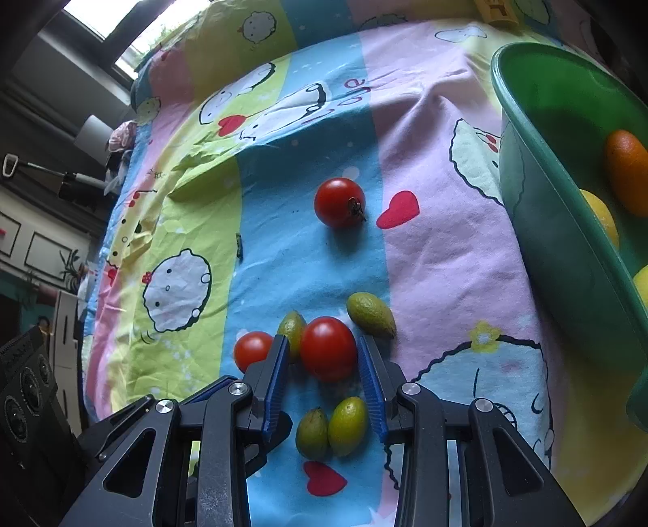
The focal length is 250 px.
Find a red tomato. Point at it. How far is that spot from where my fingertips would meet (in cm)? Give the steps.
Where the fingertips would meet: at (324, 346), depth ≈ 12.9 cm
Red tomato: at (329, 352), depth ≈ 11.3 cm
Ahead = object depth - fingertip depth = 11.3 - 12.9 = -1.6 cm
Right of the fingertips ≈ 0.2 cm
Down from the fingertips ≈ -0.2 cm
Distance = √(ahead² + right² + down²) = √((-1.6)² + 0.2² + (-0.2)²) = 1.6 cm
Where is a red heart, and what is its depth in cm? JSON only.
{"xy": [403, 205], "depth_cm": 13.4}
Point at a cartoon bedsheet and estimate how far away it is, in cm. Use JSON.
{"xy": [395, 108], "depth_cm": 14.1}
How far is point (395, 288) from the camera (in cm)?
12.8
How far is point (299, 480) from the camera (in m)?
0.11
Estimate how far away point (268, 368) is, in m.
0.09
